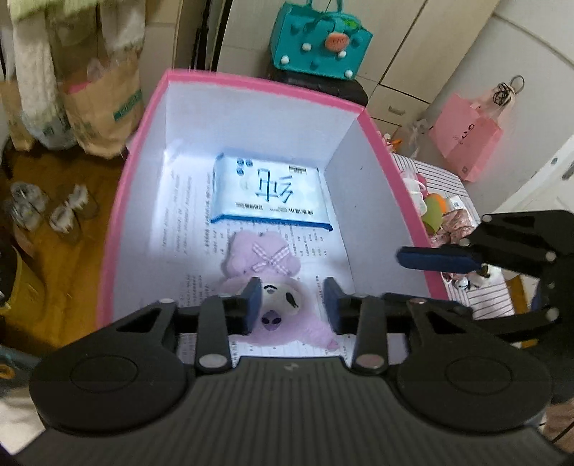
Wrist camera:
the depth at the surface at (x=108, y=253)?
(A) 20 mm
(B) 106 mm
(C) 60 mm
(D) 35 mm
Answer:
(B) 106 mm
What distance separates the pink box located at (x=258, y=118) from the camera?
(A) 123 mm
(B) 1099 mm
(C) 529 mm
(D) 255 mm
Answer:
(D) 255 mm
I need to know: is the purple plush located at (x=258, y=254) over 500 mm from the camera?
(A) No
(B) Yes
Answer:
(A) No
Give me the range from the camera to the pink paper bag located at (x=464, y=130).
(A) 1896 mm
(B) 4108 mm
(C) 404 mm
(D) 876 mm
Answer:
(D) 876 mm
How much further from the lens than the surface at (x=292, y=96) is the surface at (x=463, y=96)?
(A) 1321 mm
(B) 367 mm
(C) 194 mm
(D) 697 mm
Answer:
(D) 697 mm
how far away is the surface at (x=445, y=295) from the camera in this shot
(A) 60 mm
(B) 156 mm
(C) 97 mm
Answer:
(B) 156 mm
